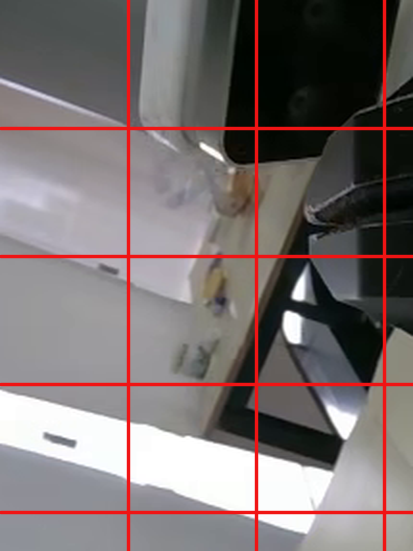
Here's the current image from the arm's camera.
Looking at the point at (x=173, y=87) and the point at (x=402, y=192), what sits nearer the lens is the point at (x=402, y=192).
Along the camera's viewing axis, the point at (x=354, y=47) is 6.0 inches out.
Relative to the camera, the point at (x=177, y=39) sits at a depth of 5.7 inches.
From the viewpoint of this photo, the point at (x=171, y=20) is 5.8 inches away.
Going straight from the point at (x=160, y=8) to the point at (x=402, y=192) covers 3.8 inches.
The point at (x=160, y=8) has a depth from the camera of 5.9 inches.
